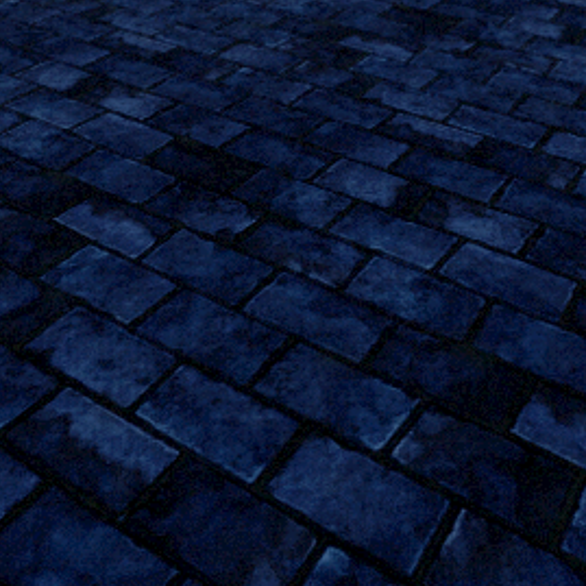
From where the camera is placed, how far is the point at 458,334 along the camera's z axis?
1732mm

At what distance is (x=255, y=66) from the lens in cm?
294

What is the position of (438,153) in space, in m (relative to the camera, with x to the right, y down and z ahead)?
(0.51, -0.49, 2.33)

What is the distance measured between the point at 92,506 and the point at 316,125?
5.00ft

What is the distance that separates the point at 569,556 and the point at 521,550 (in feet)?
0.30

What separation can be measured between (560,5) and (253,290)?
241 centimetres

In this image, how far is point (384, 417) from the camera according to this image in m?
1.59

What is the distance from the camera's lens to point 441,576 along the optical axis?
4.32ft

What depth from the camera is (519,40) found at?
2.95 metres

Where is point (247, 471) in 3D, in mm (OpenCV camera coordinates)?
(-79, 362, 1537)

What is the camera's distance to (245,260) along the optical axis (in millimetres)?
2029

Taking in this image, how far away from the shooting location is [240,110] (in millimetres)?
2671

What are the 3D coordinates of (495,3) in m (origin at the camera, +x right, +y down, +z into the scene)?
(1.03, -1.48, 3.29)

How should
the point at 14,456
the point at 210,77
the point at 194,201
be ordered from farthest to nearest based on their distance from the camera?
the point at 210,77
the point at 194,201
the point at 14,456

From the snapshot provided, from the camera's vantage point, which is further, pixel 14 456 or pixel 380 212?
pixel 380 212

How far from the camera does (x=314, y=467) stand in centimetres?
152

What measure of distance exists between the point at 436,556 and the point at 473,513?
0.12 m

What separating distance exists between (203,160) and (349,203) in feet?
1.86

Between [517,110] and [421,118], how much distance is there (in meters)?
0.38

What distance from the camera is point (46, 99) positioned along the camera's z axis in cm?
285

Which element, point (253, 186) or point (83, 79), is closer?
point (253, 186)

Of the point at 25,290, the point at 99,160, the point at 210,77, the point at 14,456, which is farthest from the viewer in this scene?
the point at 210,77

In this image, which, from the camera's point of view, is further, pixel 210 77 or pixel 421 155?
pixel 210 77
